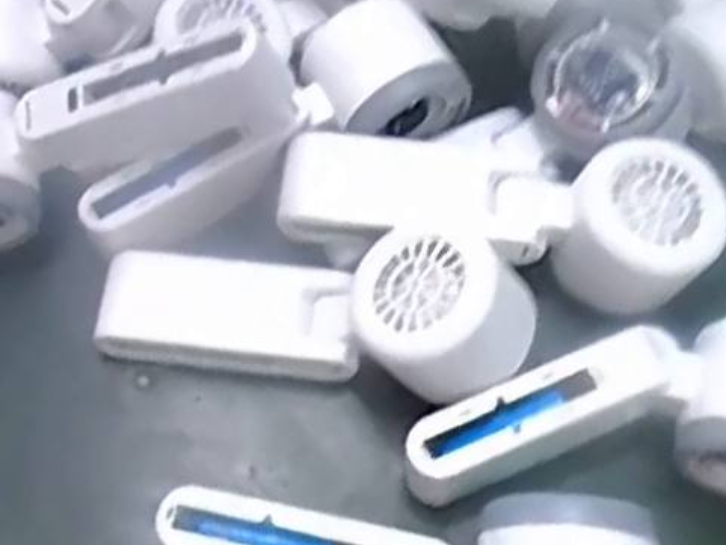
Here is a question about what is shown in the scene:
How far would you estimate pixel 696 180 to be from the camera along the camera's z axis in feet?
1.299

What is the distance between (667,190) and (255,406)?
0.176 meters

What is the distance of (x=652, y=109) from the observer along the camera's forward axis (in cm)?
40.5

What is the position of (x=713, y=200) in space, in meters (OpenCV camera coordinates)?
(0.129, -0.027, 0.395)

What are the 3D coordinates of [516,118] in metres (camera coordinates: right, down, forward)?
(0.065, -0.065, 0.442)

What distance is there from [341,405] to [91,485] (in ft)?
0.333

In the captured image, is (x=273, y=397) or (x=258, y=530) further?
(x=273, y=397)

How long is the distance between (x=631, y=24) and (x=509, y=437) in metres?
0.172

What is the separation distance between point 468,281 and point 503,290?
3.0 cm

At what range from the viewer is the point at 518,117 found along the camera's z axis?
0.442 m

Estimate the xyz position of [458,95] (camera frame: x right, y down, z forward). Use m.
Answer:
(0.039, -0.074, 0.434)

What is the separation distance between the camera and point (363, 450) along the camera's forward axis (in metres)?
0.403

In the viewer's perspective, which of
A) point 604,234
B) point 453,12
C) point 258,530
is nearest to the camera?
point 258,530

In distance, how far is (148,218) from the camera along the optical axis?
0.401 metres

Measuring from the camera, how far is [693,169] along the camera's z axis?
39.8 cm

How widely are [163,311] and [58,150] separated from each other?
0.074m

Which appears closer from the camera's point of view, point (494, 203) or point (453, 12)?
point (494, 203)

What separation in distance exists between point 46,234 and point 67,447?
87 millimetres

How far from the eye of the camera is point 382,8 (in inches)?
16.62

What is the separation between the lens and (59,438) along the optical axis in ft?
1.288

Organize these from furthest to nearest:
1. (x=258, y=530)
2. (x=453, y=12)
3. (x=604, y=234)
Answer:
1. (x=453, y=12)
2. (x=604, y=234)
3. (x=258, y=530)

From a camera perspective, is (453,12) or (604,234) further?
(453,12)

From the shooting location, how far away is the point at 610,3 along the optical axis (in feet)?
1.398
